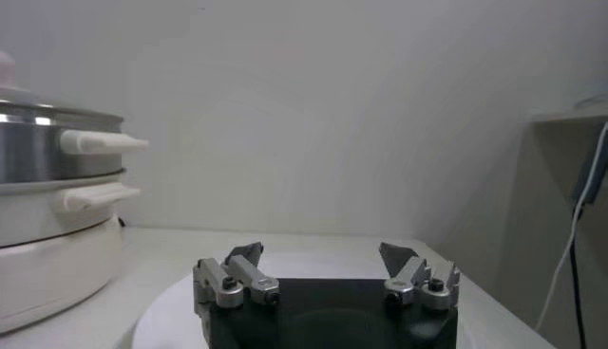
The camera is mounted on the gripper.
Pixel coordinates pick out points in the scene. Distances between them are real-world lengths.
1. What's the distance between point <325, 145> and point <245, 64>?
9.5 inches
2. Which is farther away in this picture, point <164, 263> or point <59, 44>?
point <59, 44>
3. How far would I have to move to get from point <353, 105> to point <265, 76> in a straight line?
7.9 inches
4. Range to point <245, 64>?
25.8 inches
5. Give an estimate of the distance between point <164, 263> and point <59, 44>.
20.4 inches
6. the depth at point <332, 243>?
25.4 inches
